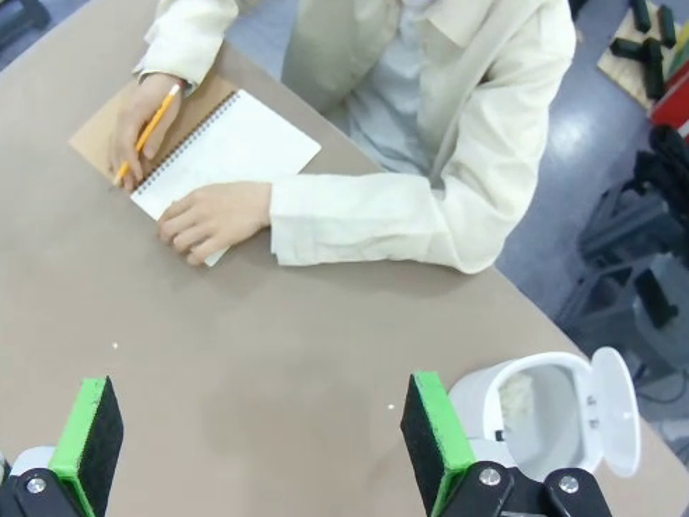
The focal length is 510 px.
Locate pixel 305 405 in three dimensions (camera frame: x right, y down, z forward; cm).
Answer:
(-4.1, 16.3, 54.7)

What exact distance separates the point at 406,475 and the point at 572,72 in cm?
189.9

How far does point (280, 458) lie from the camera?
0.527m

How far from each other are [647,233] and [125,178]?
1.378 metres

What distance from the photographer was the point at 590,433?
44.2cm

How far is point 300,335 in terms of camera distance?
0.570m

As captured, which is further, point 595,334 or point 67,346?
point 595,334

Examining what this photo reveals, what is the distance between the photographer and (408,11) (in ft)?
1.952

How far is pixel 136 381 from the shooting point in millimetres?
535

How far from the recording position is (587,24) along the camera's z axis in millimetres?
1986

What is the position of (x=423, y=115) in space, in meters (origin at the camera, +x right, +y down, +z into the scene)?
(0.108, -0.191, 0.662)

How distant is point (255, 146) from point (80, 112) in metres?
0.262

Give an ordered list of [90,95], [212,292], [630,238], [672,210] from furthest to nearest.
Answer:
[630,238], [672,210], [90,95], [212,292]

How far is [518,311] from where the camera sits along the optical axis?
23.79 inches

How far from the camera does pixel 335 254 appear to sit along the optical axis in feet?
1.870

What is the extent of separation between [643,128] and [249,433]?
6.665ft

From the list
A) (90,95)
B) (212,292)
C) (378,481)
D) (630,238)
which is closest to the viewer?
(378,481)

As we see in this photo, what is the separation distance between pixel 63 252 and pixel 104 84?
10.02 inches

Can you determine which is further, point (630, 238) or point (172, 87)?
point (630, 238)

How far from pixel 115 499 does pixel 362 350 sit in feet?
1.095

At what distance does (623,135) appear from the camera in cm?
181.8

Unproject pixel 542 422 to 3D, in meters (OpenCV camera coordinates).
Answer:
(0.227, 0.183, 0.528)

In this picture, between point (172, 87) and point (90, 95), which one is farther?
point (90, 95)
